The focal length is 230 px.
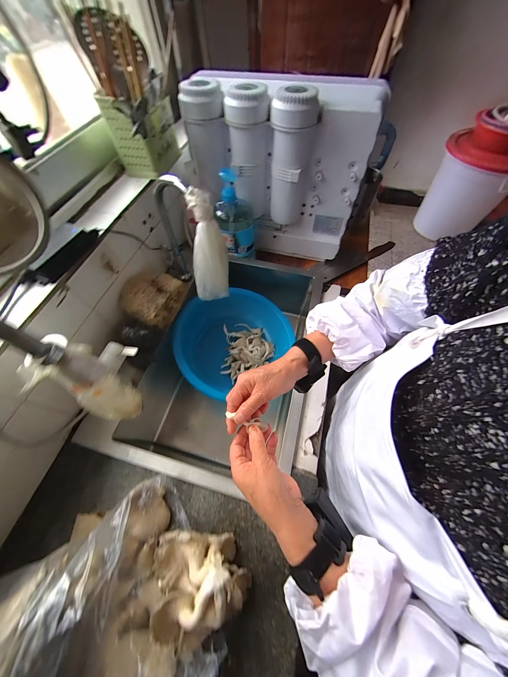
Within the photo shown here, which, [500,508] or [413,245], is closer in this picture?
[500,508]

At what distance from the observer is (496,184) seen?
1.594 meters

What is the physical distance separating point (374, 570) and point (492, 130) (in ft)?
7.220

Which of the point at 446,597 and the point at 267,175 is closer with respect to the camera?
the point at 446,597

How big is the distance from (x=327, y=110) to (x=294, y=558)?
75.6 centimetres

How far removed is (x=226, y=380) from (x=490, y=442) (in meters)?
0.588

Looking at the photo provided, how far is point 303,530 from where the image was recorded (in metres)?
0.254

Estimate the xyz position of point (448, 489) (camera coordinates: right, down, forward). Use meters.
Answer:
(0.153, 0.120, 0.183)

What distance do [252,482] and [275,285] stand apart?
710 mm

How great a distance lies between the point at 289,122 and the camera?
47.9cm

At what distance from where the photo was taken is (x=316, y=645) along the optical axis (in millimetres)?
207

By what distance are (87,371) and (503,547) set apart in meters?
0.344

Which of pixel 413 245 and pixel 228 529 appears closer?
pixel 228 529

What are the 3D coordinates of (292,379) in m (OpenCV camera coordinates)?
(0.059, 0.064, 0.358)

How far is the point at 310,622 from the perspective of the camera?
20.8 cm

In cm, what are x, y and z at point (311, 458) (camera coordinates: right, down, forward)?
(11.5, 23.8, 46.0)

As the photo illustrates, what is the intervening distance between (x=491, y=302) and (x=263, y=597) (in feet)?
1.639

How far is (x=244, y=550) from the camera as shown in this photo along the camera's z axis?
15.43 inches

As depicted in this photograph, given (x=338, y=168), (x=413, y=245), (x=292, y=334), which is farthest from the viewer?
(x=413, y=245)

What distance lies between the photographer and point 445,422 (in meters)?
0.186

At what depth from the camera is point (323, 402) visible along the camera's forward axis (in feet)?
1.681

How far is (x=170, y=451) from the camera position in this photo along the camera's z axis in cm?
60.9

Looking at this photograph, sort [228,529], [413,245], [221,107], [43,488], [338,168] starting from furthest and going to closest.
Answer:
[413,245], [338,168], [221,107], [43,488], [228,529]
